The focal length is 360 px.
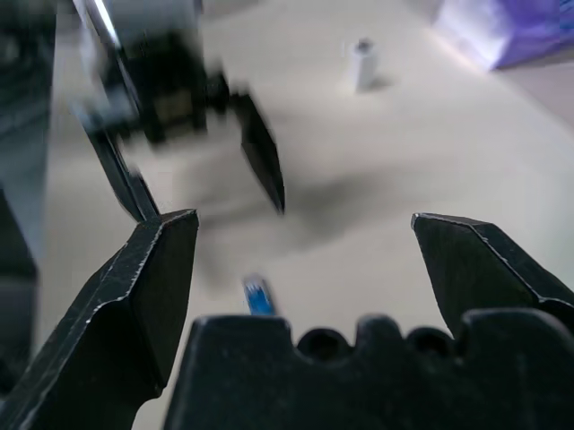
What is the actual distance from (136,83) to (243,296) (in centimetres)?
12.2

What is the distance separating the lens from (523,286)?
0.061 metres

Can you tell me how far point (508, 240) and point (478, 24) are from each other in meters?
0.336

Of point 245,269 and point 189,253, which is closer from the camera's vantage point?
point 189,253

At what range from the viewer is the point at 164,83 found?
0.178 metres

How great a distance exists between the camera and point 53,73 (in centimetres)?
35.9

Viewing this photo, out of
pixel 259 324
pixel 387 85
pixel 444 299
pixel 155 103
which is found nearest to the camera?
pixel 259 324

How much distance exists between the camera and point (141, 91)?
17.5cm

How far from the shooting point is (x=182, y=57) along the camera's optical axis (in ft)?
0.575

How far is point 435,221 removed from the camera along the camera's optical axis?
0.091 m

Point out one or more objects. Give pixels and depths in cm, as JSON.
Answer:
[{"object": "small white coupler", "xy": [363, 63], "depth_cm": 31.3}]

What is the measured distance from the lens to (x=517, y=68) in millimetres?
329

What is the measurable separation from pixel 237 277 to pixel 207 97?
0.345ft

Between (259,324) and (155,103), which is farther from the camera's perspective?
(155,103)

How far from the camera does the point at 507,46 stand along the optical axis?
30.7 cm

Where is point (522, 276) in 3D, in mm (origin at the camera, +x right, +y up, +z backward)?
(42, -11, -62)

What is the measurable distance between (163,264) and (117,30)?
13.2cm

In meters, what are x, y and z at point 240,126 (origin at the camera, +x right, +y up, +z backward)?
(-0.026, 0.054, -0.218)
